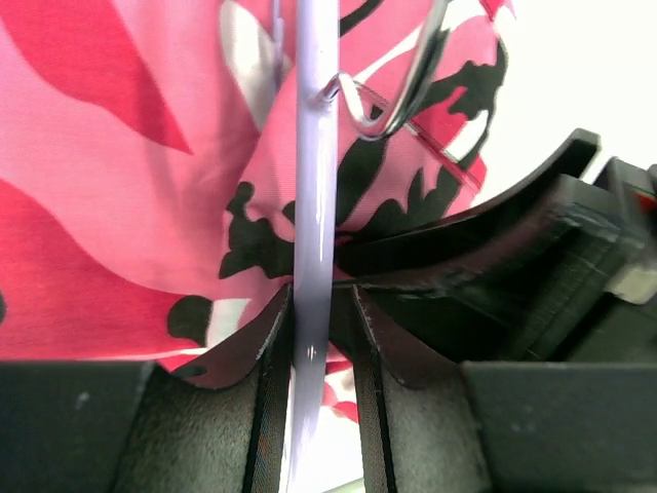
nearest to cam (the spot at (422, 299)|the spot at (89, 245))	spot at (422, 299)
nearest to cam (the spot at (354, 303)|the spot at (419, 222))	spot at (354, 303)
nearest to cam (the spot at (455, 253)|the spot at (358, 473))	spot at (455, 253)
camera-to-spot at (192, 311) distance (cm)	19.1
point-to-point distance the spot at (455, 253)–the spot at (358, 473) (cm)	20.3
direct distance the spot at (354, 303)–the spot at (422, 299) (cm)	2.2
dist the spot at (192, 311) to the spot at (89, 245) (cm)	5.3
